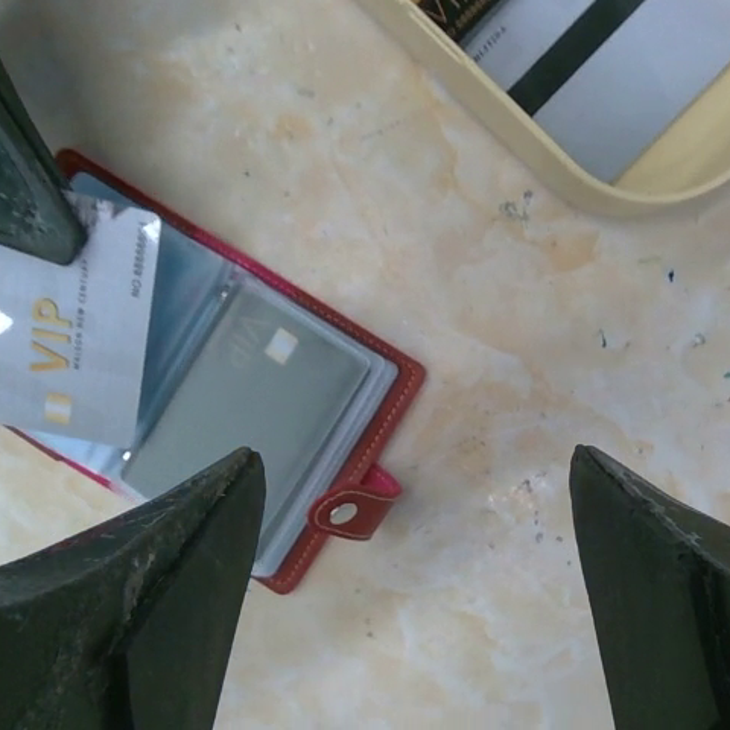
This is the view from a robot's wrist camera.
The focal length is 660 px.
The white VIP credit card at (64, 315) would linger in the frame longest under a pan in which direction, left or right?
Left
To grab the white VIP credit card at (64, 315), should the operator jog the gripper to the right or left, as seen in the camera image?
Left
